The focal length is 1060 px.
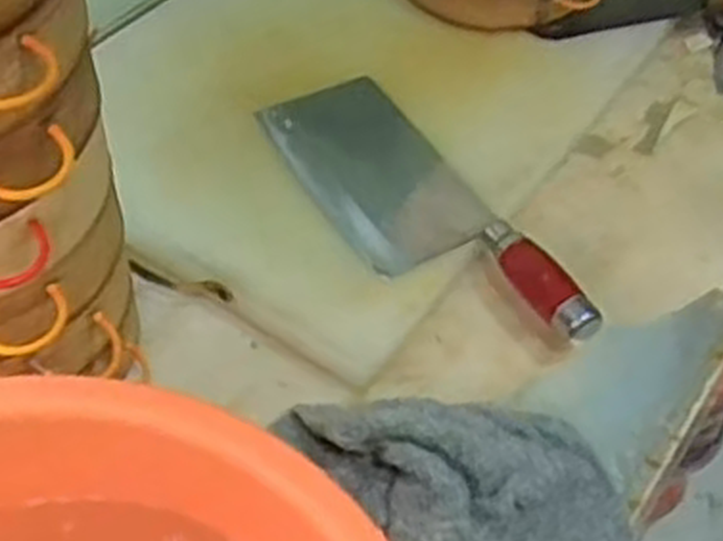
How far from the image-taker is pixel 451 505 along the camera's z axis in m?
0.584

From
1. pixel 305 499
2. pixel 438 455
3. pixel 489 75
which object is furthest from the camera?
pixel 489 75

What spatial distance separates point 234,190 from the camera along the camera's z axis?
760 mm

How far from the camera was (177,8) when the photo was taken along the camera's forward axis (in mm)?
866

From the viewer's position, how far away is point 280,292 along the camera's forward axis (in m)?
0.702

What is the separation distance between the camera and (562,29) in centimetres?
90.1

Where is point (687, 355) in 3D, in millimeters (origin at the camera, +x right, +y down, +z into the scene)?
(215, 56, 698)

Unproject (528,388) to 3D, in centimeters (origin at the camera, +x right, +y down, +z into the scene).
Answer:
(10.5, 7.4, 67.1)

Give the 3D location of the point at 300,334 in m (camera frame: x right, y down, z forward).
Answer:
(-0.039, 0.041, 0.679)

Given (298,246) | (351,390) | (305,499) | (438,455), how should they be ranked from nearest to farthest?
(305,499)
(438,455)
(351,390)
(298,246)

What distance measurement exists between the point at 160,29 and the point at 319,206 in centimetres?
21.6

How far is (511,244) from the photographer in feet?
2.302

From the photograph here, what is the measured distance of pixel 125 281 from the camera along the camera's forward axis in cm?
63.9

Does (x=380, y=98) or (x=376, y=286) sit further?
(x=380, y=98)

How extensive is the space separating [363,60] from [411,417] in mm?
346

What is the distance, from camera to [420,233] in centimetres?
72.4

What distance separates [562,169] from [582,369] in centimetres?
18.4

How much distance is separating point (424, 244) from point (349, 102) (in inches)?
5.61

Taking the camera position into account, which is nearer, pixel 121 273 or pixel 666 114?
pixel 121 273

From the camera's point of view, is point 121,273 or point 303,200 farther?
point 303,200

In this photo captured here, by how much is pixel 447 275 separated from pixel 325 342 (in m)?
0.099

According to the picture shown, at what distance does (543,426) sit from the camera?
25.31 inches

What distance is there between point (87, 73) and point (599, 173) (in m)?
0.423
